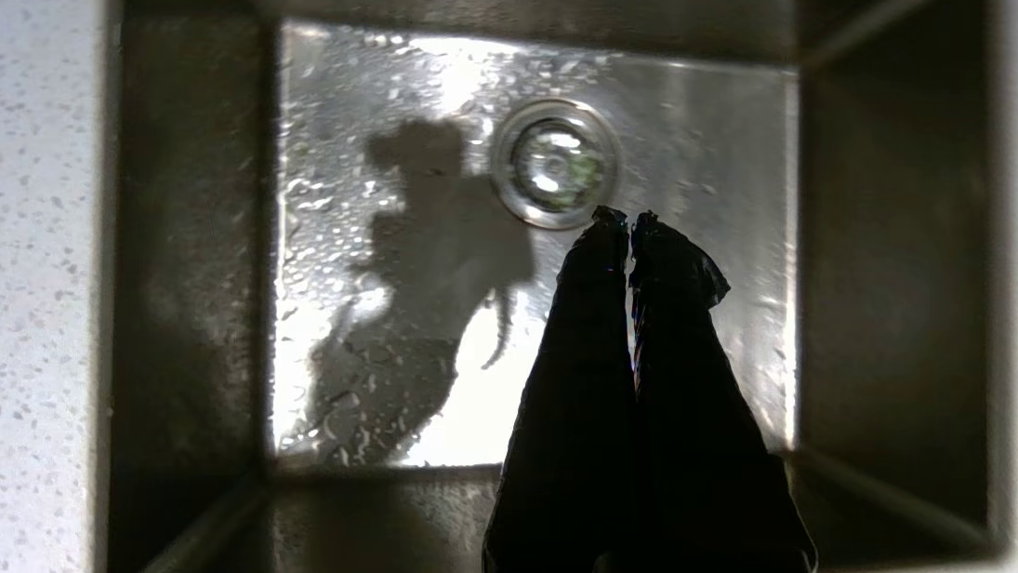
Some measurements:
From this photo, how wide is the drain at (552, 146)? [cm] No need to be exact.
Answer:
12
